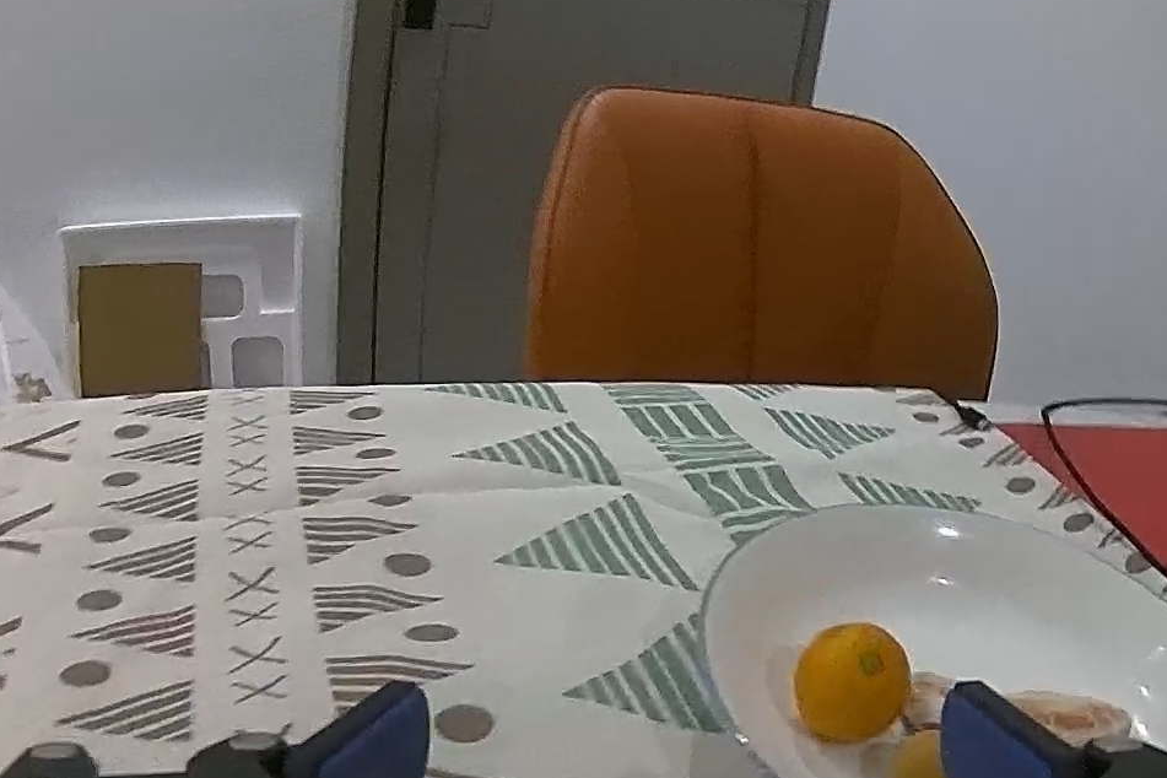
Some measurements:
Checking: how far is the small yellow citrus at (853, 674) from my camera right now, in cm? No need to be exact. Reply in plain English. The z-distance from the camera to the small yellow citrus at (853, 674) is 29 cm.
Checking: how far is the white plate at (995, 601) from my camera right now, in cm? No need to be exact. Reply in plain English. The z-distance from the camera to the white plate at (995, 601) is 36 cm.
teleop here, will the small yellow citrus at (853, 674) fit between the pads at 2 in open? yes
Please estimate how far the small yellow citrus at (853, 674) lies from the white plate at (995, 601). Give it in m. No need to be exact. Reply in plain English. As the crow flies, the small yellow citrus at (853, 674) to the white plate at (995, 601) is 0.10 m.
